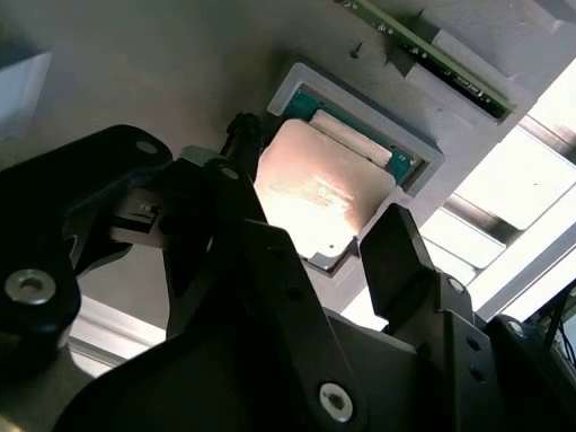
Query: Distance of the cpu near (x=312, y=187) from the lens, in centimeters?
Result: 14.6 centimeters
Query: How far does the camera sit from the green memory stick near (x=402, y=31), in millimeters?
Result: 114 millimeters
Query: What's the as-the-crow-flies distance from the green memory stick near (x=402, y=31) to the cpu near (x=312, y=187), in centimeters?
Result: 5.4 centimeters
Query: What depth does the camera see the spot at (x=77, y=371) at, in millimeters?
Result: 67 millimeters
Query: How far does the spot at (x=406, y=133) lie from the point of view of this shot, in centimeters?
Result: 13.9 centimeters
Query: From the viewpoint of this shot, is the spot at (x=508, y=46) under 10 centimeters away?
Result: no
